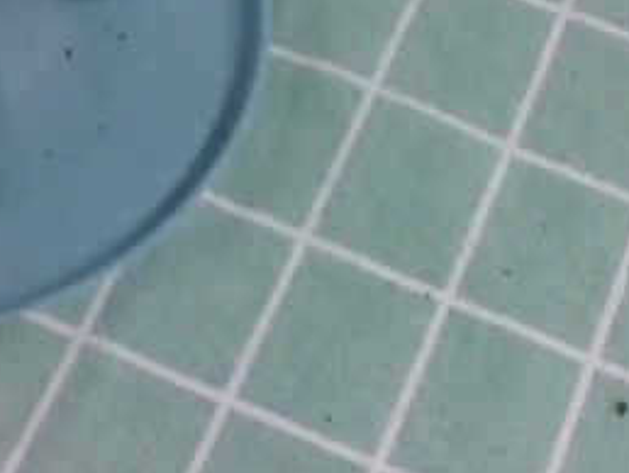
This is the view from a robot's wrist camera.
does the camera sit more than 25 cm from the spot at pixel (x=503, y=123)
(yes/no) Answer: yes
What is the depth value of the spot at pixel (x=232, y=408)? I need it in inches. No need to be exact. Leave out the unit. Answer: 14
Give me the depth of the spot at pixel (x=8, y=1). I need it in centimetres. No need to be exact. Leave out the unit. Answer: 39
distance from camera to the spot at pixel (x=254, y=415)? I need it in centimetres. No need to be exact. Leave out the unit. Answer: 35
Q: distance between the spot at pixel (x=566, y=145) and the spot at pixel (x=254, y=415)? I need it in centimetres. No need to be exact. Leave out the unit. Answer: 11
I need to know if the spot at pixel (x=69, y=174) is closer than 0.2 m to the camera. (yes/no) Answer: no
